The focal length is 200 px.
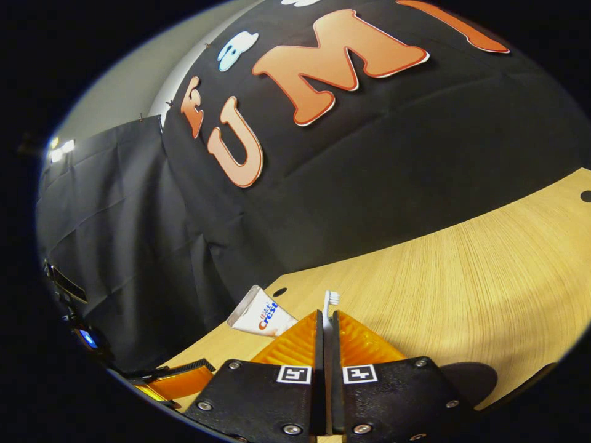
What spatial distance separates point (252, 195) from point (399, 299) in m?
0.562

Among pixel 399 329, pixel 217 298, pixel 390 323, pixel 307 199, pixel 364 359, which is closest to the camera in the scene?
pixel 364 359

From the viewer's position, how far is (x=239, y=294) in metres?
0.918

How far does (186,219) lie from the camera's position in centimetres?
92.0

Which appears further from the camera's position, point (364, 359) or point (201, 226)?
point (201, 226)

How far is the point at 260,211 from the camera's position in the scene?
66.8 centimetres

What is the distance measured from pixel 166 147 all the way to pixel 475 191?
4.470 ft

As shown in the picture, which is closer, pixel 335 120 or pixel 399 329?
pixel 399 329

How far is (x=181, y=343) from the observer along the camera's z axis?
0.722 metres

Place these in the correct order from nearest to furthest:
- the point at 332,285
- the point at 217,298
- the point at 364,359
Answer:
the point at 364,359
the point at 332,285
the point at 217,298

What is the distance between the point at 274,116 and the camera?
44.9 centimetres

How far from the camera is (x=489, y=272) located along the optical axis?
15.3cm

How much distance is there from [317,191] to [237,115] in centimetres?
38.2

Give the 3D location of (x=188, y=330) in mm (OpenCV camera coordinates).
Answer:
(-592, 623, 764)

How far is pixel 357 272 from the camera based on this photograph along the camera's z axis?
421 mm

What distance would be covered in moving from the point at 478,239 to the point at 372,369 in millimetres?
333

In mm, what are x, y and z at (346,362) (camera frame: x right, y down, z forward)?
(22, 80, 72)

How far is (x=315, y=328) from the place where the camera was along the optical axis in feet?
0.368

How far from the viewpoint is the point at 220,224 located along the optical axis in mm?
845

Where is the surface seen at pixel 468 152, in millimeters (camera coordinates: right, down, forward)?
(305, -150, 234)

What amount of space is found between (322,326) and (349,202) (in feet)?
1.233

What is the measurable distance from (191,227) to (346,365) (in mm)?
1026
